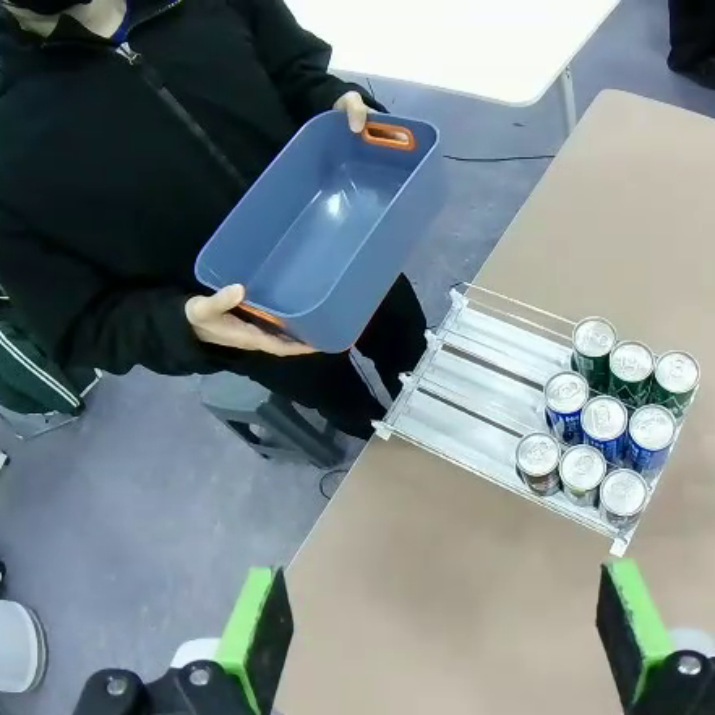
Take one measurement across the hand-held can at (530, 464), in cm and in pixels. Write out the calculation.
Actual span ≈ 4.7 cm
Edges: (516, 464), (558, 464)
Span in the image = 558 - 516 = 42 px
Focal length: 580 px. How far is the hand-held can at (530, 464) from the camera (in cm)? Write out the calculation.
Depth = focal length · actual span / span in the image = 580 · 4.7 / 42 = 64.9 cm
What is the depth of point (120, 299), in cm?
62.8
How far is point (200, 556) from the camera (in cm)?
181.1
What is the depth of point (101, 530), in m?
1.939
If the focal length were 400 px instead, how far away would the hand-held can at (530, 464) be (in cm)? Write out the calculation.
Depth = focal length · actual span / span in the image = 400 · 4.7 / 42 = 44.8 cm
